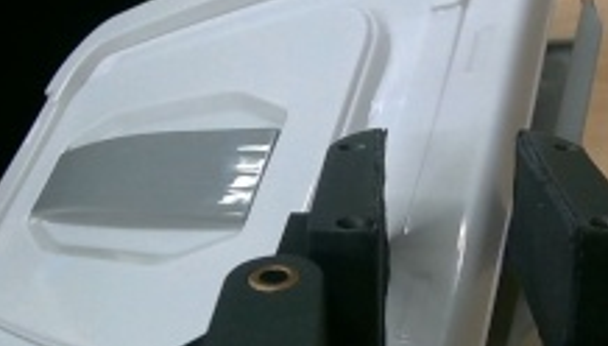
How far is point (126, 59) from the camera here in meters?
0.281

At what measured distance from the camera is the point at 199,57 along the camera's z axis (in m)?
0.239

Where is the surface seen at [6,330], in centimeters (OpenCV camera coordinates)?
(-10.1, 5.4, 23.1)

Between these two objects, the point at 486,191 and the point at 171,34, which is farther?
the point at 171,34

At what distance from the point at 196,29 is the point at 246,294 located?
0.201 m

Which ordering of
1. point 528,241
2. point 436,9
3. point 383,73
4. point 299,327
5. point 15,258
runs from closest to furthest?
point 299,327 → point 528,241 → point 436,9 → point 383,73 → point 15,258

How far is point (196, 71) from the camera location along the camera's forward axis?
23.4cm

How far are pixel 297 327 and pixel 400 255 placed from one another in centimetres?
4.4

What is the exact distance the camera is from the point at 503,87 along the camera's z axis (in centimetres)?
10.8

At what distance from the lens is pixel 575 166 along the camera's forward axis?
8.2 centimetres

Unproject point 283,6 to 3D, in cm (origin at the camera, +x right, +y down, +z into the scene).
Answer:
(-0.7, -5.8, 21.4)

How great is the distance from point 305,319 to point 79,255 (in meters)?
0.180

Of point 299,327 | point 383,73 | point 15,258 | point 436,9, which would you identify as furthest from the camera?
point 15,258

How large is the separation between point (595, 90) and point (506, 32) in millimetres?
173

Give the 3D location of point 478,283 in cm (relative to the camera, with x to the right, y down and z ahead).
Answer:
(2.7, 1.7, 9.3)

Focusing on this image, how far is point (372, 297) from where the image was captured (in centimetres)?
7.6

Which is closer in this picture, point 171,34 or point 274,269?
point 274,269

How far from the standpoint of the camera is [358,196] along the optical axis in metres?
0.082

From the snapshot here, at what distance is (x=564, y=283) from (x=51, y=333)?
0.186m

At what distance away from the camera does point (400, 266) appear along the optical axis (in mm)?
102

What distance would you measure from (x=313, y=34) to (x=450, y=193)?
0.105 metres

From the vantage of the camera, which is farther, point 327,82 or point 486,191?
point 327,82

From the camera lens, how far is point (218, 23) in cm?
24.3
